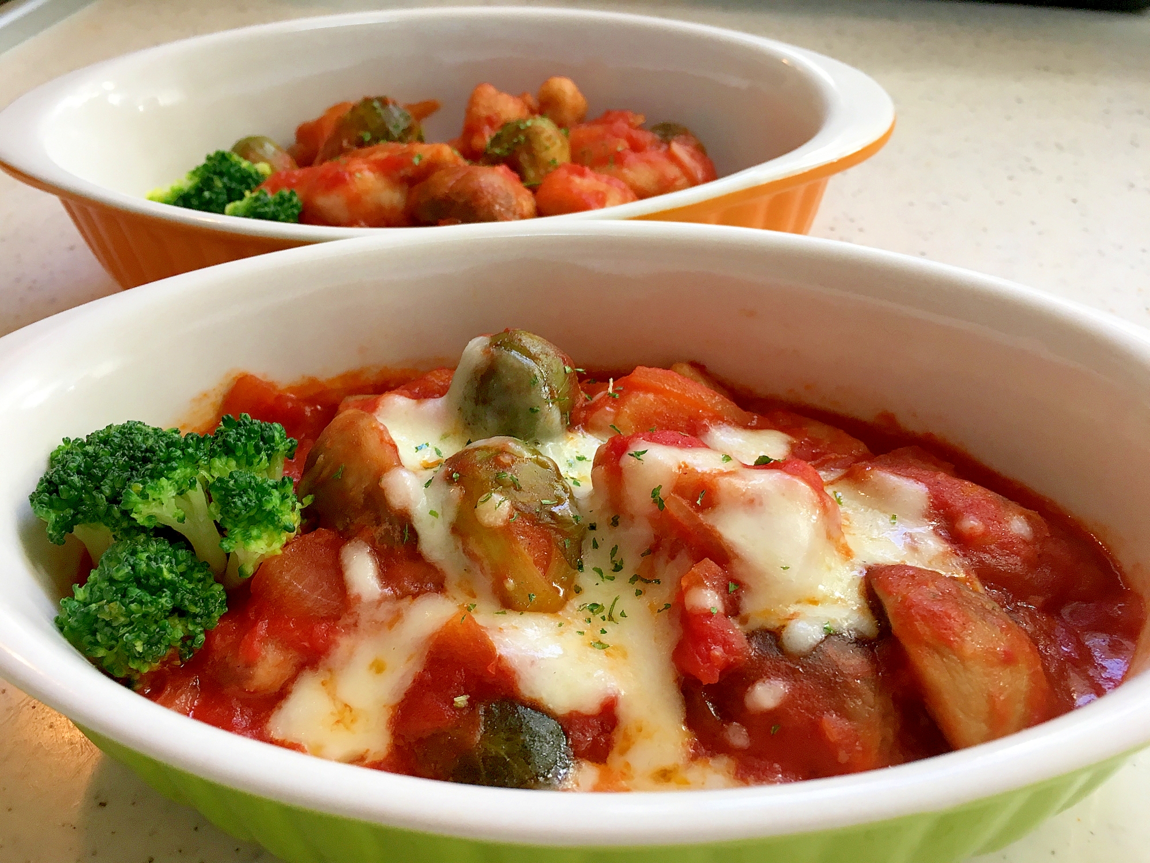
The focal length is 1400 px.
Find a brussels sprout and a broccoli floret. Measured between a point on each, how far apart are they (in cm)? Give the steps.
Brussels sprout: pixel (517, 522), depth ≈ 23.0 cm
Broccoli floret: pixel (175, 490), depth ≈ 22.5 cm
Difference across the image ≈ 5.5 cm
Depth difference = 23.0 − 22.5 = 0.5 cm
Straight-line distance = √(difference across the image² + depth difference²) = √(5.5² + 0.5²) = 5.5 cm
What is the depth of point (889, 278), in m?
0.26
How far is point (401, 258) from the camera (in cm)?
27.3
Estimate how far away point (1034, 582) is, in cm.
23.9
